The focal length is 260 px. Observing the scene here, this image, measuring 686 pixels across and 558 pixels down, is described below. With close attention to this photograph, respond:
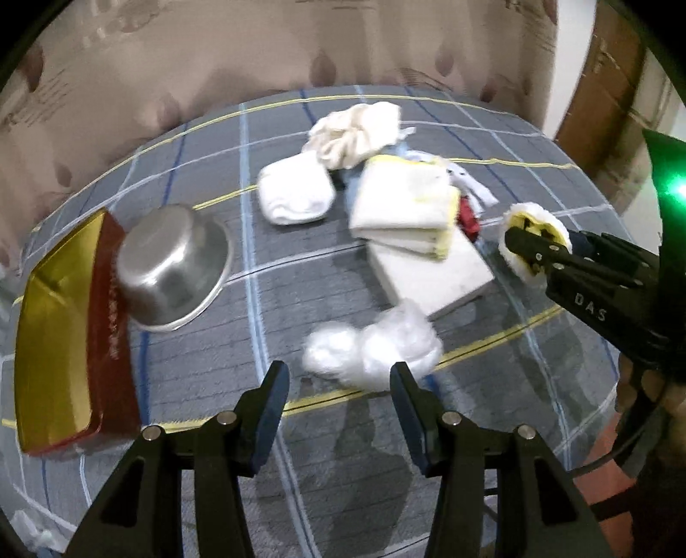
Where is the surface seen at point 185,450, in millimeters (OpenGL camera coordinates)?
(-50, -50, -64)

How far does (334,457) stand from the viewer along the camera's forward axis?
13.8 centimetres

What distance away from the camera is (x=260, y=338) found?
0.177 m

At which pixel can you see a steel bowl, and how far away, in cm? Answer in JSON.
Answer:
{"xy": [171, 270], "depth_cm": 16.7}

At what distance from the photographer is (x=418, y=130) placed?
32.4 centimetres

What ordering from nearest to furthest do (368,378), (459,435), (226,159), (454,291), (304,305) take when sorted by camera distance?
(459,435) → (368,378) → (454,291) → (304,305) → (226,159)

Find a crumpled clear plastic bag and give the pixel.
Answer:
(373,348)

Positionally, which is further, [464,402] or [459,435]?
[464,402]

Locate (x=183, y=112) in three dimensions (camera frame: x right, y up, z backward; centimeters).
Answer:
(-27.5, 32.5, -31.9)

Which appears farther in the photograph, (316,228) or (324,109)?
(324,109)

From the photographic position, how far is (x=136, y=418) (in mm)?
139

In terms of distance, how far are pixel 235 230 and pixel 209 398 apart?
150 millimetres

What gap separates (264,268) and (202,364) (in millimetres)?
90

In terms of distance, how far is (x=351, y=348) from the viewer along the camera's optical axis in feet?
0.467

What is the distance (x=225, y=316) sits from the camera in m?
0.186

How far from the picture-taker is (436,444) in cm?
6.7

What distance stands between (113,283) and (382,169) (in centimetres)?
25.3

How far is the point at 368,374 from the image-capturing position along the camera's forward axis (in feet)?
0.444

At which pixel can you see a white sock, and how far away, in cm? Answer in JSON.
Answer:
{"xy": [296, 193], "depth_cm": 21.3}
